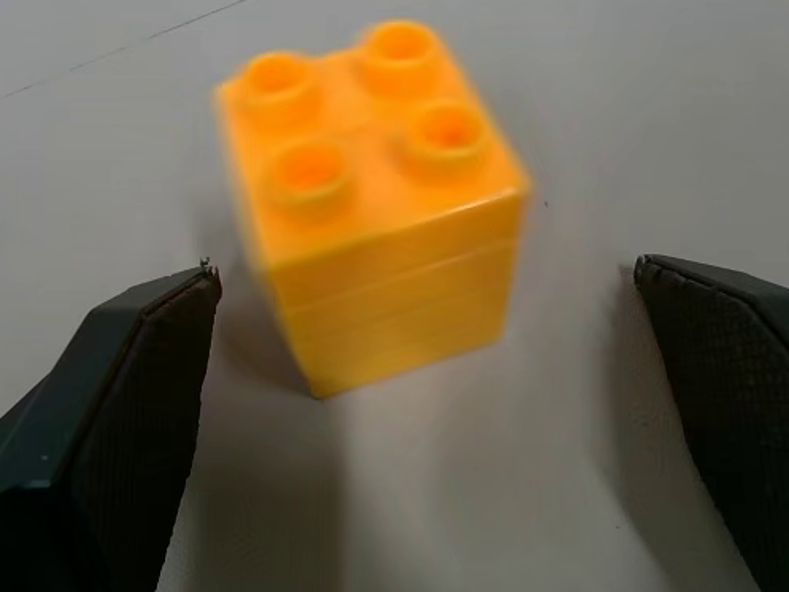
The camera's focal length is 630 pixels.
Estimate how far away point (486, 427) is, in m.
0.091
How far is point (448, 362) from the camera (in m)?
0.096
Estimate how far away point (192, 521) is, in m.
0.085
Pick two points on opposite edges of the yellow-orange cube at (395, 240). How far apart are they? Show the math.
Real size ≈ 4.7 cm
Endpoints: (333, 53), (436, 360)
Size in pixels = √((436 − 333)² + (360 − 53)²) = 324 px
